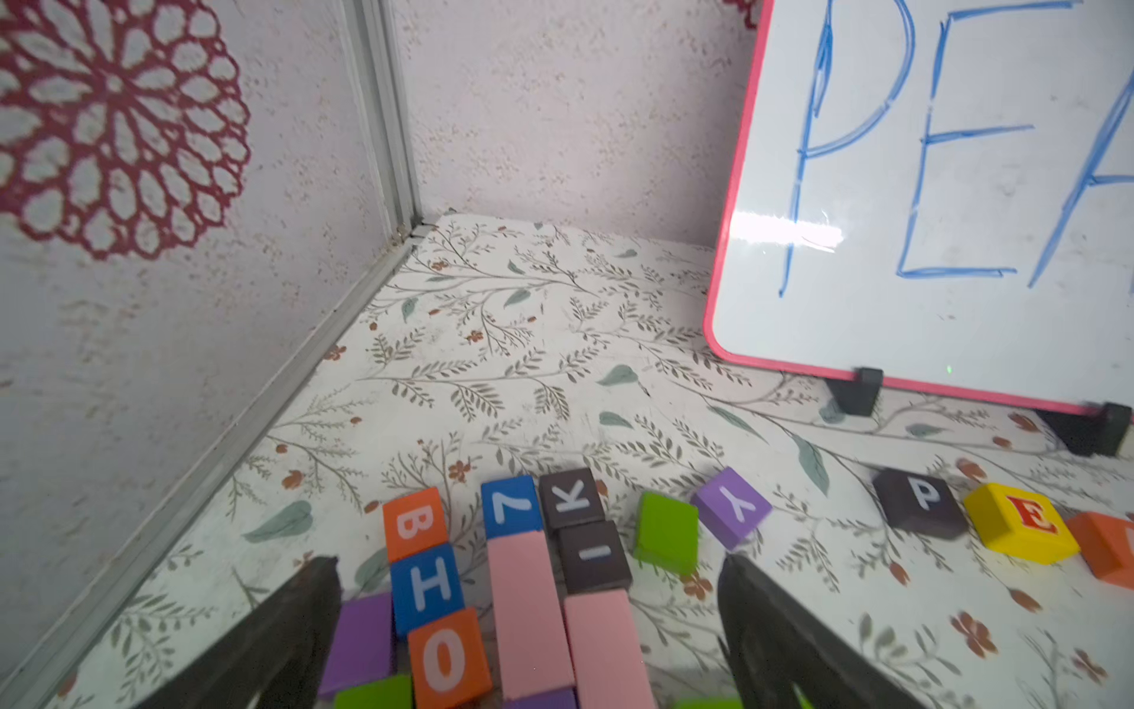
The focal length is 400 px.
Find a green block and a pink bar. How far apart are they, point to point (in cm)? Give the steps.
Green block: at (667, 518), depth ≈ 20.7 cm
Pink bar: at (533, 651), depth ≈ 16.6 cm
Offset across the image ≈ 7.8 cm
Depth offset = 20.7 - 16.6 = 4.1 cm
Straight-line distance = √(offset across the image² + depth offset²) = √(7.8² + 4.1²) = 8.8 cm
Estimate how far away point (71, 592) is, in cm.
22.7
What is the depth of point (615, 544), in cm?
19.7
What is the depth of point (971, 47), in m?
0.232
